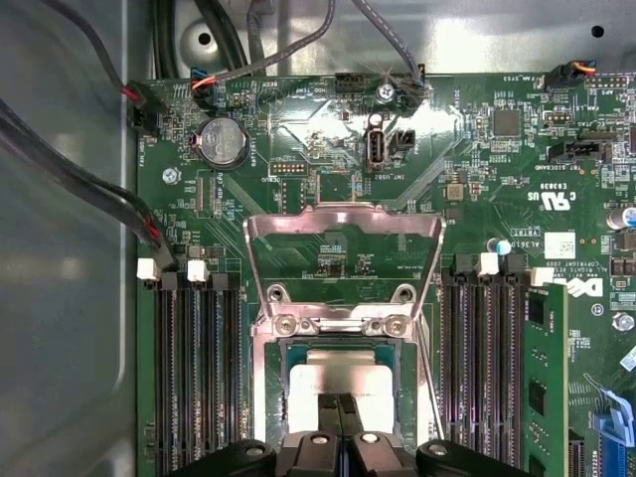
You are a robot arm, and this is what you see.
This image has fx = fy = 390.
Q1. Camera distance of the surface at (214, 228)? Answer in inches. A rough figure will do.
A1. approx. 7 inches

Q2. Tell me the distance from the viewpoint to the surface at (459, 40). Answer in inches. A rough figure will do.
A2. approx. 7 inches

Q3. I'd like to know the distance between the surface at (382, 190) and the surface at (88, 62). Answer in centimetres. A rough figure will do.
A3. approx. 12 centimetres

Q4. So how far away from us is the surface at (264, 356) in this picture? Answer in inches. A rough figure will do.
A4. approx. 7 inches

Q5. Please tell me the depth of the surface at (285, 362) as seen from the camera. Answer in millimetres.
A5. approx. 166 millimetres

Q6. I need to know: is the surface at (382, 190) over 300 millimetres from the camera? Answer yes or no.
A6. no

